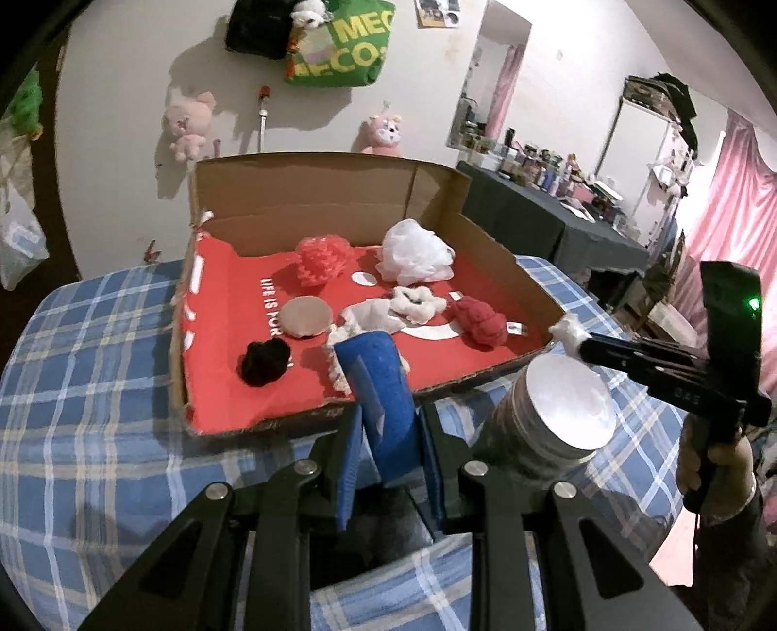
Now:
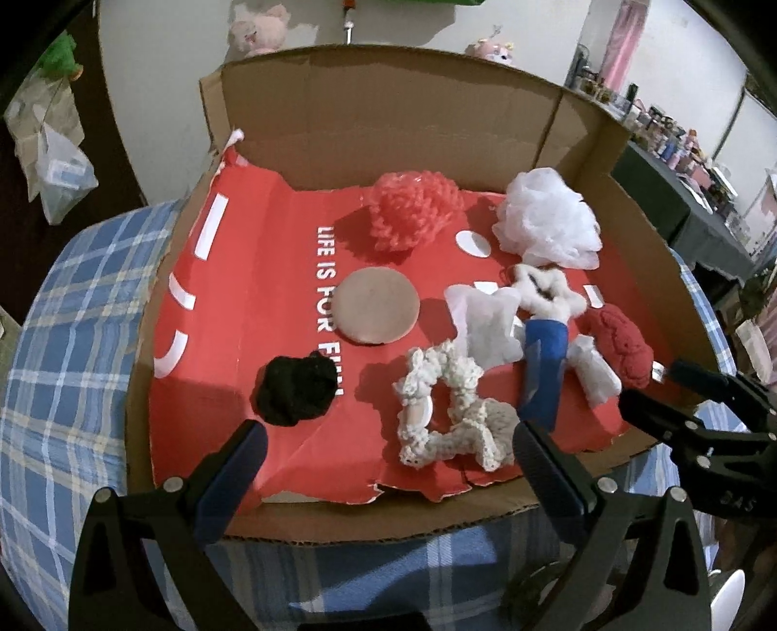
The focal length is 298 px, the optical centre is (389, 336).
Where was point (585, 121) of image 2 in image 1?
[437, 180]
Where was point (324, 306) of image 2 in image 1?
[273, 322]
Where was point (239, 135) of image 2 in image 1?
[210, 214]
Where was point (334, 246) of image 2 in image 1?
[273, 289]
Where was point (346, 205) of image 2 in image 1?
[278, 264]
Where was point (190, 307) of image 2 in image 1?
[193, 319]
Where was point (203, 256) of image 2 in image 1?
[195, 292]
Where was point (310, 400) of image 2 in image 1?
[276, 359]
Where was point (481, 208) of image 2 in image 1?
[368, 256]
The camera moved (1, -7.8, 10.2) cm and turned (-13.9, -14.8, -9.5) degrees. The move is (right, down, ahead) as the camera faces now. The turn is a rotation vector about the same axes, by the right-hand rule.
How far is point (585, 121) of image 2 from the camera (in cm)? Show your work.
Same point in image 1: (437, 180)
Lens distortion: too large to triangulate
Depth by eye: about 18.4 cm
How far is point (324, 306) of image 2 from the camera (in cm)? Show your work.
Same point in image 1: (273, 322)
Lens distortion: small
With the camera's turn undone = (273, 322) rotated by (13.9, 14.8, 9.5) degrees = (362, 238)
Disparity in y = 238 - 306 = -68 px
Pixels from centre = 238 - 336 = -98 px
Depth = (focal length * move down - pixels from centre * move ahead) / disparity = (298 * (-7.8) - (-98) * 10.2) / (-68) = (-2324.4 - (-999.6)) / (-68) = -1324.8 / (-68) = 19.5 cm
